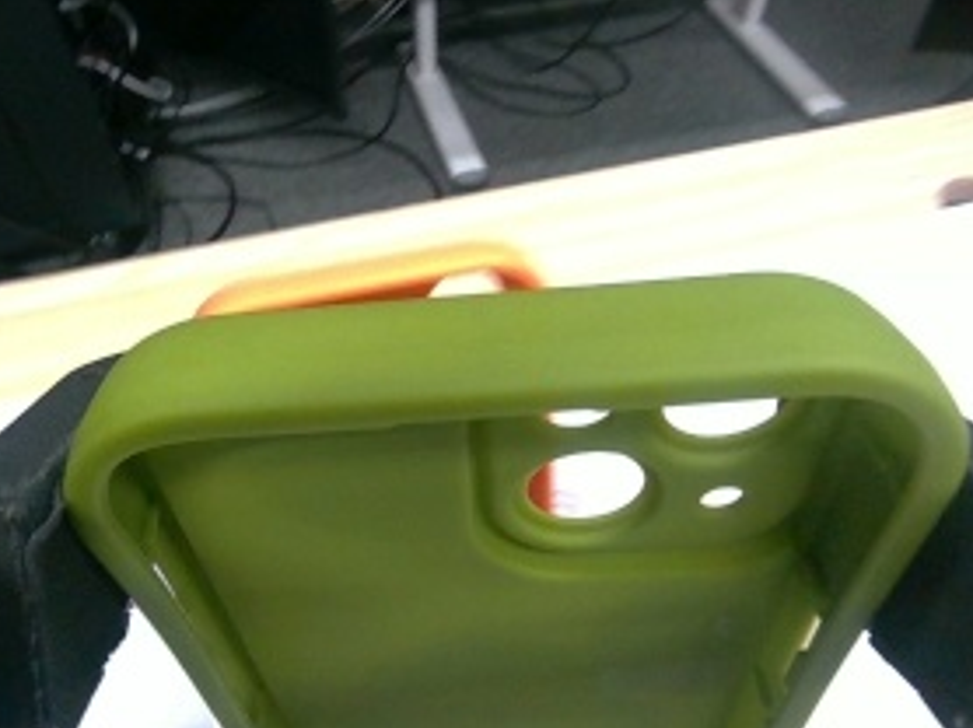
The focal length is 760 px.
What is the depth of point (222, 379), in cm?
6.4
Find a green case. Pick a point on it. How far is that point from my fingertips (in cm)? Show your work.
Where the fingertips would meet: pixel (475, 386), depth ≈ 11.2 cm
Green case: pixel (397, 617), depth ≈ 8.9 cm
Ahead = object depth - fingertip depth = 8.9 - 11.2 = -2.3 cm
Right of the fingertips ≈ -1.1 cm
Down from the fingertips ≈ 2.6 cm
Straight-line distance = √(ahead² + right² + down²) = √((-2.3)² + (-1.1)² + 2.6²) = 3.6 cm
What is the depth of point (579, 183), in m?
0.418
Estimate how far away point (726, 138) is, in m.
1.437
